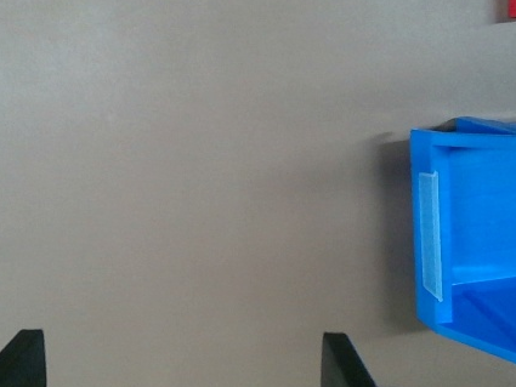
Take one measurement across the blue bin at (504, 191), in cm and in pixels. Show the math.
Physical size ≈ 25.3 cm
Opposite edges: (503, 122), (512, 360)
Apparent size = √((512 - 503)² + (360 - 122)²) = 238 px
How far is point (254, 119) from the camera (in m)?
0.58
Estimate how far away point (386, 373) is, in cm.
65.2
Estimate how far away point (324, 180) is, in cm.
59.3
